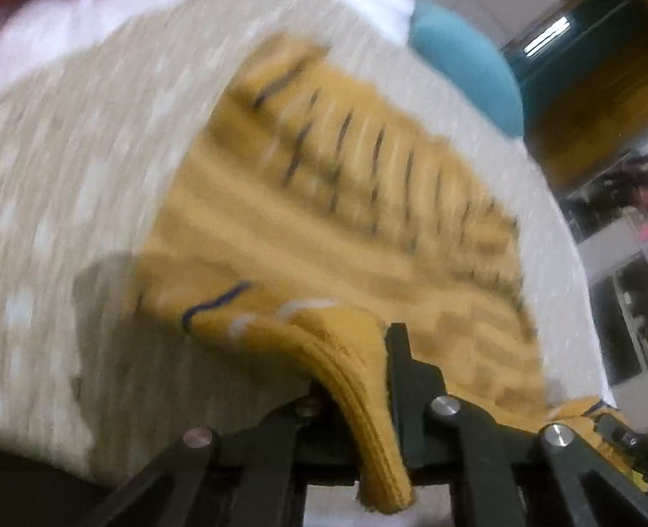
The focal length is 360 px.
### Checking: how far is pixel (540, 124) from my camera right now in cm? Roughly is fine.
272 cm

### Checking: how far is pixel (143, 458) from my camera right now in cm? Roughly is fine.
13 cm

### Say the depth of pixel (518, 344). Measure in cm. Roughly is fine.
34 cm

### Judging from the image, how far is pixel (143, 458) from pixel (600, 96) in cm? Roughly is fine.
349 cm

### How far away does pixel (312, 171) sit from the point where this was shot in cm? Roughly is fine.
26 cm

### Work out how far pixel (600, 96) is from the camera's viewpoint. Measure in cm. Roughly is fine.
218 cm

### Depth order question: does pixel (612, 190) come after pixel (219, 207) going away from the camera?
yes

### Checking: how far is pixel (540, 124) from pixel (219, 207) in cm? Roughly is fine.
345 cm

